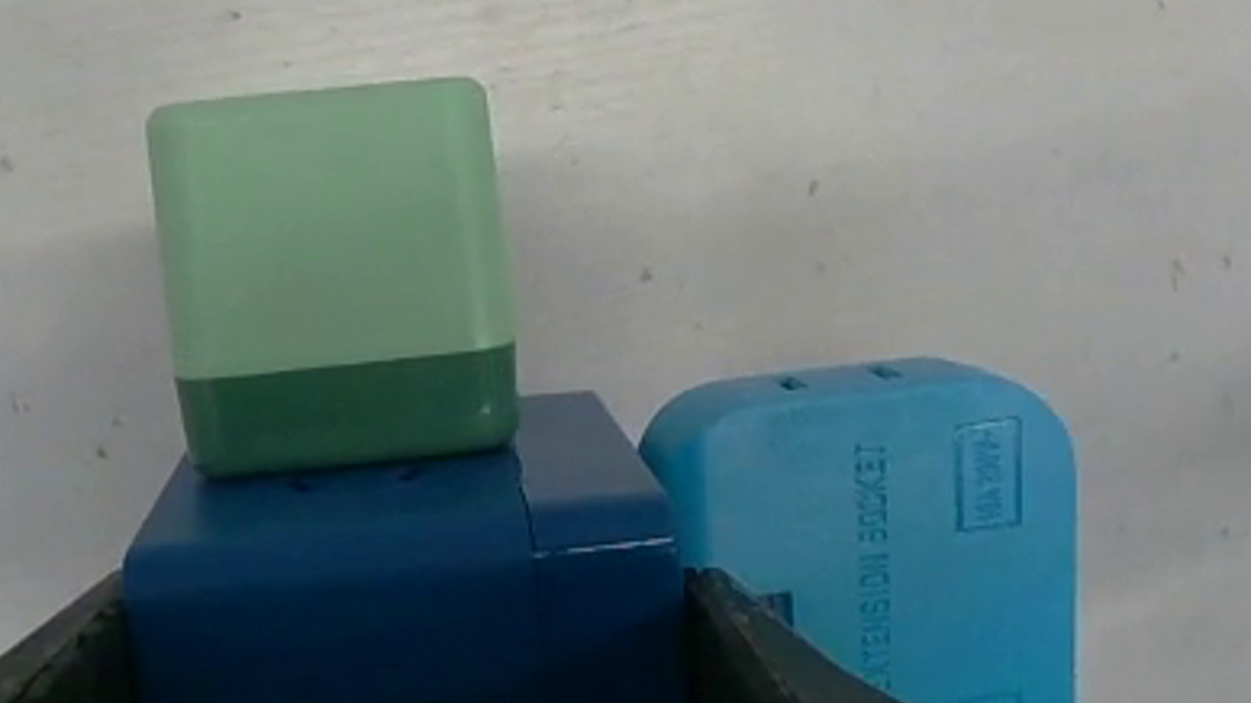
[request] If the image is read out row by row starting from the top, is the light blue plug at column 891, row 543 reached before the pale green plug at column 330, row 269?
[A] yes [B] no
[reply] [B] no
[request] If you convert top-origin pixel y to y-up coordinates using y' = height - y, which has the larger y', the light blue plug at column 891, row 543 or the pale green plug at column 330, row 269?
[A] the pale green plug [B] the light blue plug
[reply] [A] the pale green plug
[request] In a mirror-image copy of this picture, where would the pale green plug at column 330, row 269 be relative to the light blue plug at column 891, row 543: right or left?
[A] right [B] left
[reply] [A] right
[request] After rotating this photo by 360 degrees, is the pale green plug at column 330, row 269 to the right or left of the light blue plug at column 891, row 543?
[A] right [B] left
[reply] [B] left
